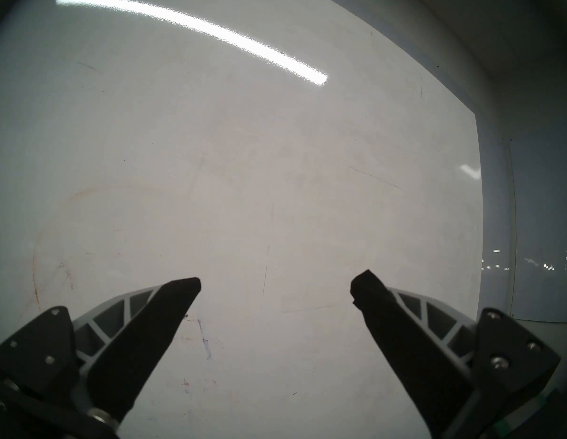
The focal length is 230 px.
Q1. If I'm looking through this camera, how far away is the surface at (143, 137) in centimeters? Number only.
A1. 20.4

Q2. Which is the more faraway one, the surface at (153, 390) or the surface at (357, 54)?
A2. surface at (357, 54)

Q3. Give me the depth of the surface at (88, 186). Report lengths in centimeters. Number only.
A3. 18.0

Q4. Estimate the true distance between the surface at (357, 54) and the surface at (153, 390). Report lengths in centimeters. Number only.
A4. 51.0

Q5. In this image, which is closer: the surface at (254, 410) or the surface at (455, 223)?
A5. surface at (254, 410)

